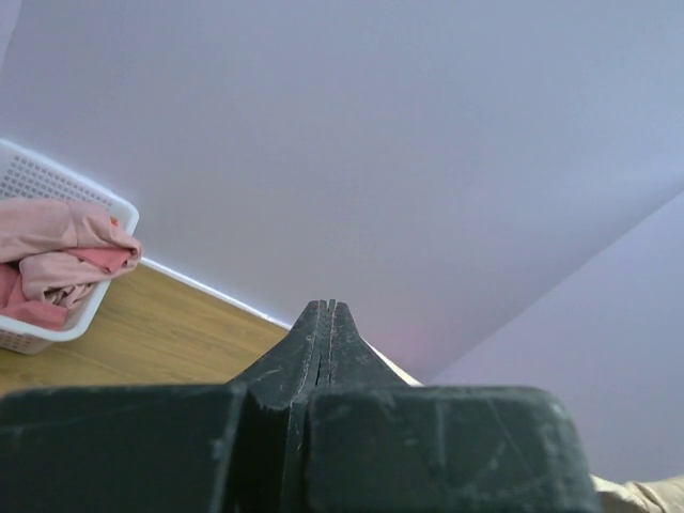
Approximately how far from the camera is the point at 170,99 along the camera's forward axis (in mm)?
687

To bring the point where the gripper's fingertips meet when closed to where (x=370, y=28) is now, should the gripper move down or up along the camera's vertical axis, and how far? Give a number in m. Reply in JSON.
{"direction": "up", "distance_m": 0.384}

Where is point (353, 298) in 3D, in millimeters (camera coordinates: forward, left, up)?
(1018, -20, -88)

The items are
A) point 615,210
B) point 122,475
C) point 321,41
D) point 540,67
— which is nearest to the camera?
point 122,475

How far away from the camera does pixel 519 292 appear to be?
42.06 inches

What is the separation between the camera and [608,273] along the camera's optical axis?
97.9cm

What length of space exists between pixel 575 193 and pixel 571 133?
148mm

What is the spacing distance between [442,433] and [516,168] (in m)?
0.895

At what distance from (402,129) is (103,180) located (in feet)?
1.829

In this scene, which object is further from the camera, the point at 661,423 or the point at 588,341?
the point at 588,341

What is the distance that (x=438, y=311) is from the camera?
1081 mm

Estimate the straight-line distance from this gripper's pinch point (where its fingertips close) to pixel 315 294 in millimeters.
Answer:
852

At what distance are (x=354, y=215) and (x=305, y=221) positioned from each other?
0.336 ft

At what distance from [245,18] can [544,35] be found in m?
0.483

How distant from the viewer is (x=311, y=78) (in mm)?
690

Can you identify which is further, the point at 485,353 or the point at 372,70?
the point at 485,353

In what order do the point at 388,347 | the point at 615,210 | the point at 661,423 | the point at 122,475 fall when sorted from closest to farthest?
the point at 122,475
the point at 661,423
the point at 615,210
the point at 388,347

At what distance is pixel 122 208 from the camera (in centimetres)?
77.6

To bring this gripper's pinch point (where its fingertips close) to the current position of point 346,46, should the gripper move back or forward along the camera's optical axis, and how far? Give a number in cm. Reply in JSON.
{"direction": "forward", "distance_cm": 51.5}

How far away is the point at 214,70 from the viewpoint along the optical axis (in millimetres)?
666

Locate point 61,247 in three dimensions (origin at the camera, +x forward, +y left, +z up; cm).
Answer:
(61.9, 42.4, 2.3)

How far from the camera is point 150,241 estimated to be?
855mm

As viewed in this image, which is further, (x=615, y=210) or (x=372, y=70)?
(x=615, y=210)

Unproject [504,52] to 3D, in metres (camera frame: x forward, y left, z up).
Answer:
(0.695, -0.269, 0.351)

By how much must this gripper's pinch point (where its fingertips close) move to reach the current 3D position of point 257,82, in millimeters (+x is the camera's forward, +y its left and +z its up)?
(535, 139, 312)

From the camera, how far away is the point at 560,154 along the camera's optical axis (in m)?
0.826

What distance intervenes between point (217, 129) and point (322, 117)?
0.184m
